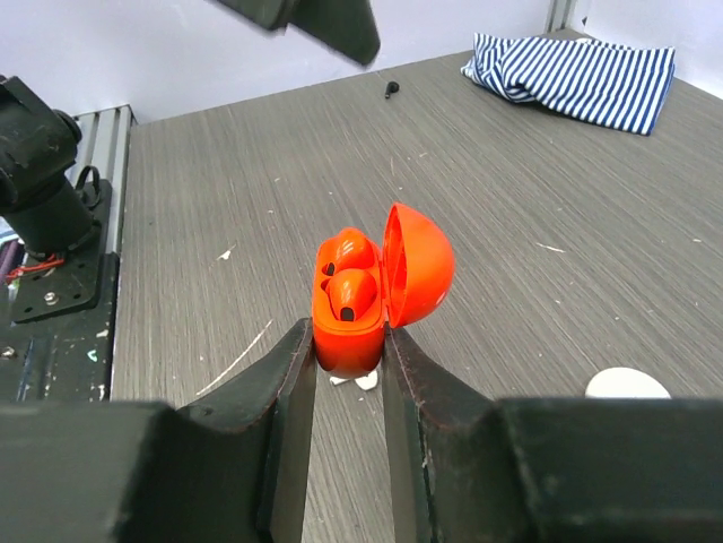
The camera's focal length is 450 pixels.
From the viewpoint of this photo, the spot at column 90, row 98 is 63.4 centimetres away.
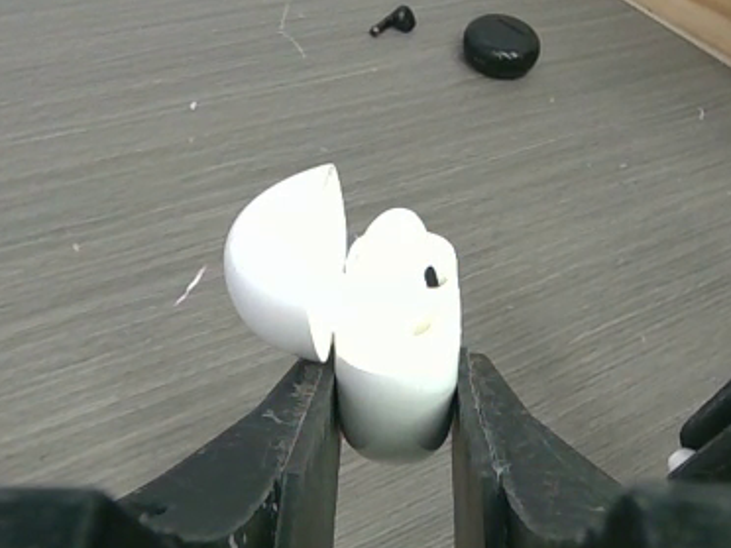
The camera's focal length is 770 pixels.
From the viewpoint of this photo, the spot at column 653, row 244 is 40.4 centimetres away.
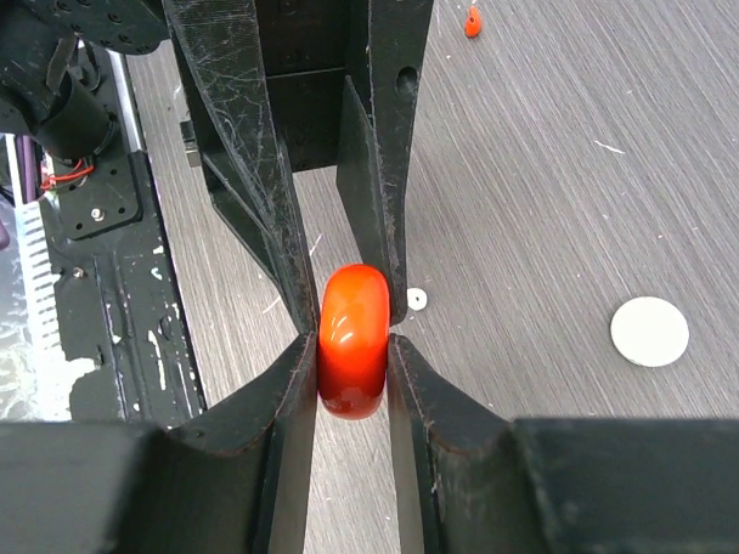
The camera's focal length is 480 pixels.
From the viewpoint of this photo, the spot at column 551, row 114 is 40.5 centimetres away.
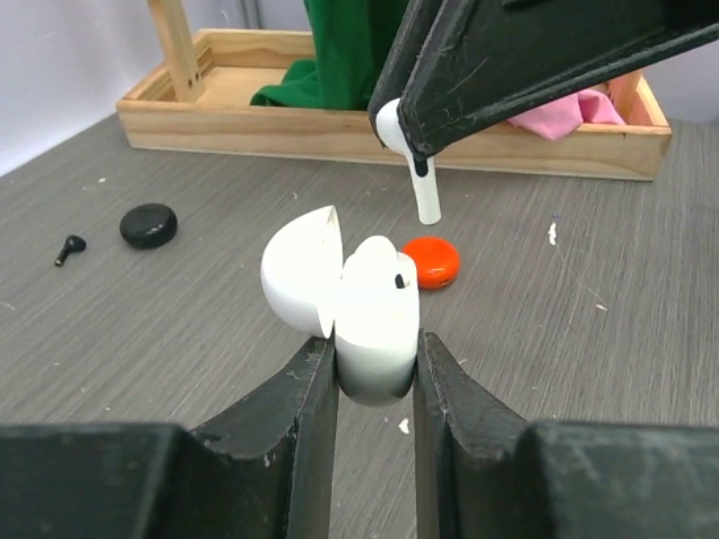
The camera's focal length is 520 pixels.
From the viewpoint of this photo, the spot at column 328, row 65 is 49.3 centimetres away.
